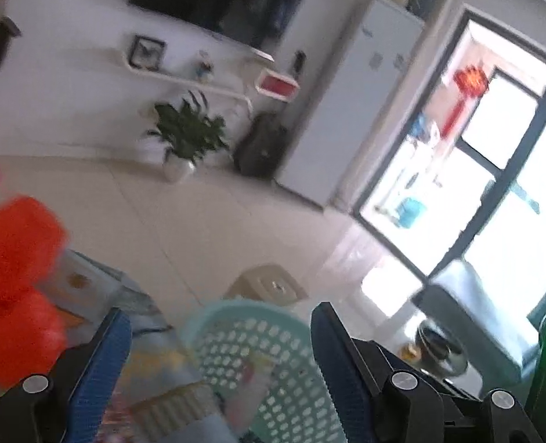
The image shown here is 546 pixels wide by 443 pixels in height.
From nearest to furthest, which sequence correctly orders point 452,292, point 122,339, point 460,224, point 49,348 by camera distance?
point 122,339 < point 49,348 < point 452,292 < point 460,224

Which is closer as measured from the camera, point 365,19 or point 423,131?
point 365,19

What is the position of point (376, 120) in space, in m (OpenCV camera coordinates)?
(0.799, -0.759, 2.565)

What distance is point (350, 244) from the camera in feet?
8.68

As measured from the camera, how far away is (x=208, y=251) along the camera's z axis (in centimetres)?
169.9

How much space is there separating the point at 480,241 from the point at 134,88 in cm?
303.0

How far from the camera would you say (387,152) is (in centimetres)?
293.0

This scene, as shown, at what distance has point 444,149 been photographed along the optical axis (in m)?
3.83

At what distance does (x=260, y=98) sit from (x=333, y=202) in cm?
118.4

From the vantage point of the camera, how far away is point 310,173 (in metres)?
2.75

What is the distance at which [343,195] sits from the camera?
3.11m

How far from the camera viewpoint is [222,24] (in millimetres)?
1785

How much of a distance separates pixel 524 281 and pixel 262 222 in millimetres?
2754

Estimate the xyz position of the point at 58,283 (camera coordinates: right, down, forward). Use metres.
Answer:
(-0.172, 0.051, 0.249)

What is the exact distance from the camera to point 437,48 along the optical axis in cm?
248.1

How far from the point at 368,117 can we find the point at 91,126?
1896 millimetres

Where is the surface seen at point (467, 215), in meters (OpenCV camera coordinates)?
(2.205, -0.064, 3.605)

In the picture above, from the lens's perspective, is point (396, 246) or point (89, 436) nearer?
point (89, 436)

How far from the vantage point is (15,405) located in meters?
0.06

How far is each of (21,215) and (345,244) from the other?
8.297 feet

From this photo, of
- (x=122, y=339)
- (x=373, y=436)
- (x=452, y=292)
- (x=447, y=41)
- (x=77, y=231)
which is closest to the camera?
(x=373, y=436)

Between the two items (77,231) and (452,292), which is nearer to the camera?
(77,231)

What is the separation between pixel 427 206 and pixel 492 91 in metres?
1.61
